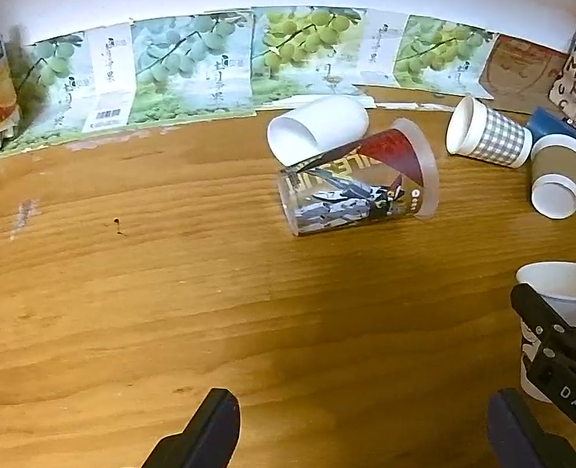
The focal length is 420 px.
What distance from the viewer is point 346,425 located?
0.24 m

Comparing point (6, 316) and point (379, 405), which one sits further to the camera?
point (6, 316)

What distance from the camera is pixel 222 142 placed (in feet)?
1.42

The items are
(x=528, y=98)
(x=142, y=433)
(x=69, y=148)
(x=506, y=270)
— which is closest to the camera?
(x=142, y=433)

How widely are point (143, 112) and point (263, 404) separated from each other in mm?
381

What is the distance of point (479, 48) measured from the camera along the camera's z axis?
0.55 m

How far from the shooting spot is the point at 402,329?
28.9 centimetres

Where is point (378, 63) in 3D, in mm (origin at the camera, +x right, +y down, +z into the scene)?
(123, -254, 563)

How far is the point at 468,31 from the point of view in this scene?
0.53m

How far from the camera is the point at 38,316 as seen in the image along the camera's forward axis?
281 millimetres

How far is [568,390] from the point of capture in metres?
0.15

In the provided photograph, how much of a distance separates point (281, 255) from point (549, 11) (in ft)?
1.93

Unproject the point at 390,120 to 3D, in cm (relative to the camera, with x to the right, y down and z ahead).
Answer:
(12.2, -14.2, 48.6)

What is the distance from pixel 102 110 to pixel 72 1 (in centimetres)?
15.5

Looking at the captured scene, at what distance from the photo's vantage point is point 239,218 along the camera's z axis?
14.07 inches

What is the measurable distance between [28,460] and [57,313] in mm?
115

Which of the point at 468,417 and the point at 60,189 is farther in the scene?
the point at 60,189

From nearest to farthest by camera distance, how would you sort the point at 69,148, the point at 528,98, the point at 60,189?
the point at 60,189, the point at 69,148, the point at 528,98

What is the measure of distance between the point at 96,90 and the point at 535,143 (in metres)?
0.57

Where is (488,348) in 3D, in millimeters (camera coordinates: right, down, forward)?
(152, 86, 279)

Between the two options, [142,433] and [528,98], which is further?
[528,98]

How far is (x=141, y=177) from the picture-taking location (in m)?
0.39

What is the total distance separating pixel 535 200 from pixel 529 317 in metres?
0.24
